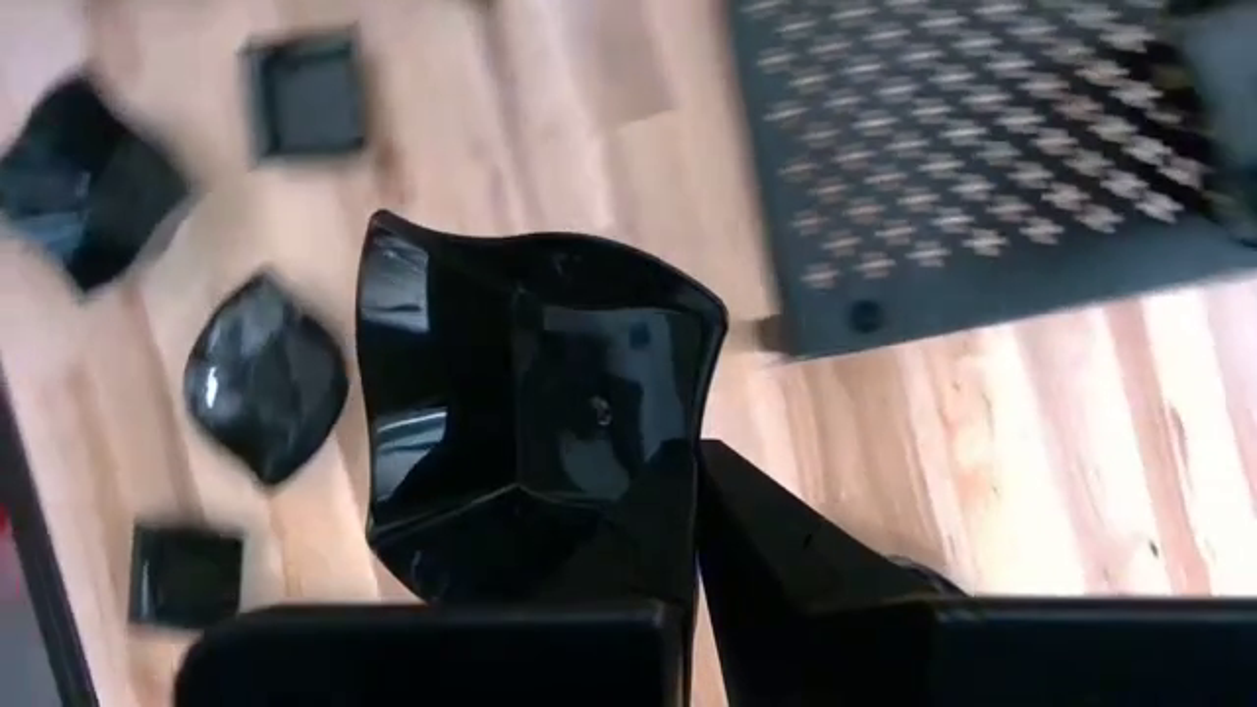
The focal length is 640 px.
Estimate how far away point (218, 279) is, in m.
0.343
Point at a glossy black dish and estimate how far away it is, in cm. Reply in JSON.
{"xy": [93, 185], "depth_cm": 32.9}
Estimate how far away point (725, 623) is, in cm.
8.2
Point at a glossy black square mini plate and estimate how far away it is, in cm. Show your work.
Location: (307, 110)
Opposite edges: (249, 103), (362, 90)
Span in the image = √((362 − 249)² + (103 − 90)²) = 114 px
True span ≈ 6.0 cm
Depth = focal length × true span ÷ span in the image = 640 × 6.0 ÷ 114 = 33.7 cm
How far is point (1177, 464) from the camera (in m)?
0.307
